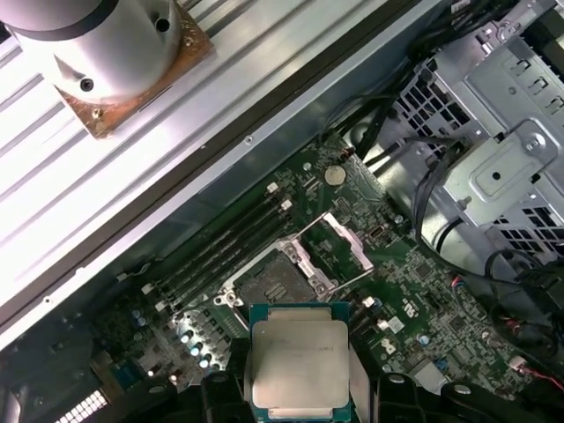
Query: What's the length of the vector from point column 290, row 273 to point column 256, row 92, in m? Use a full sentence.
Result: The Euclidean distance from point column 290, row 273 to point column 256, row 92 measures 0.190 m.
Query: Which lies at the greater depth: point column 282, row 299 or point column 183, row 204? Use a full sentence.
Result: Of point column 282, row 299 and point column 183, row 204, the more distant from the viewpoint is point column 282, row 299.
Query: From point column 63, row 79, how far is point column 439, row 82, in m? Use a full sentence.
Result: The segment joining point column 63, row 79 and point column 439, row 82 has a length of 0.332 m.
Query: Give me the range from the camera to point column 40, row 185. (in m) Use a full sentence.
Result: The distance from the camera to point column 40, row 185 is 0.362 m.
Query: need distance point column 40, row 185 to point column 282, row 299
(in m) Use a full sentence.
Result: Taking depth into account, point column 40, row 185 and point column 282, row 299 are 0.277 m apart.
